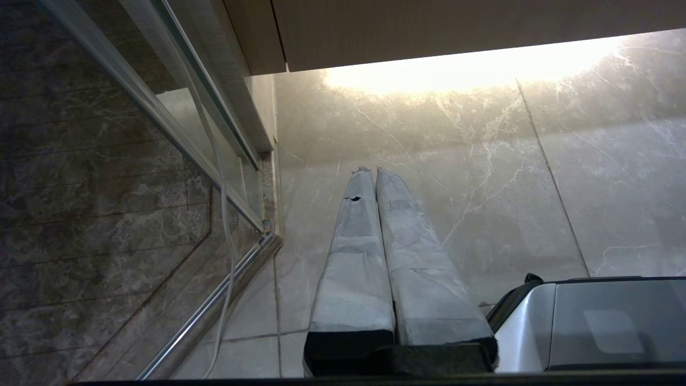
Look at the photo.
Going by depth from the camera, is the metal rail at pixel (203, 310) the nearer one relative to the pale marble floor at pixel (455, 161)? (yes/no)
Yes
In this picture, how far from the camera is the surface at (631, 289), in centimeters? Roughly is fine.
40 centimeters
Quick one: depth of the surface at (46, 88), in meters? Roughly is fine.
0.78 meters
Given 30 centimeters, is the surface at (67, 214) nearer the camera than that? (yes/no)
No
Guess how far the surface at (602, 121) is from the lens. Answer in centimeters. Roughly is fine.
75 centimeters
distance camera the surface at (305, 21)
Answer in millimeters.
474 millimeters
